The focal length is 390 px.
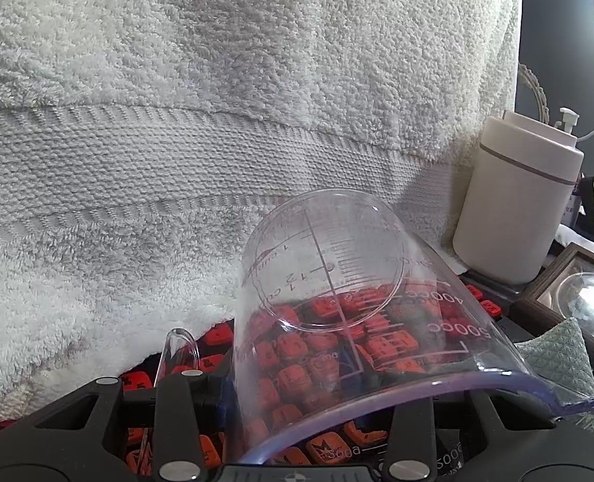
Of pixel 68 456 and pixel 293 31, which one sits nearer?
pixel 68 456

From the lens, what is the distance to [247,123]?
0.661 ft

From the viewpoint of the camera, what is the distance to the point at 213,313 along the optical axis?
8.42 inches

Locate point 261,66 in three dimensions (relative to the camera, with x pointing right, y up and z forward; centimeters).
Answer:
(-1.9, 9.4, 19.4)

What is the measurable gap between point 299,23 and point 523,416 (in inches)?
8.04

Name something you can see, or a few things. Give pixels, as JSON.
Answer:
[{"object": "clear plastic measuring cup", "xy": [343, 320]}]

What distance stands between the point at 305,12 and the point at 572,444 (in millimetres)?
218

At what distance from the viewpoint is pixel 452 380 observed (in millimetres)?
73

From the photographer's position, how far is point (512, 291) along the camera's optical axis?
34.2 cm

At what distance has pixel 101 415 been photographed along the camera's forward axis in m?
0.07

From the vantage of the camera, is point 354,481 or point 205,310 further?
point 205,310

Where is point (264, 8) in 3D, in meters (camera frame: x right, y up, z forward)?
(-0.017, 0.124, 0.181)

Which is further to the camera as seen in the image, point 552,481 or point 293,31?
point 293,31

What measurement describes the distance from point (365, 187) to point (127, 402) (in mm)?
231

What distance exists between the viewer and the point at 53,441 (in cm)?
5.9

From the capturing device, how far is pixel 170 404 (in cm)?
7.8

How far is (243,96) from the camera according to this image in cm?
19.6

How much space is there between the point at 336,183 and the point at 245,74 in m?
0.10
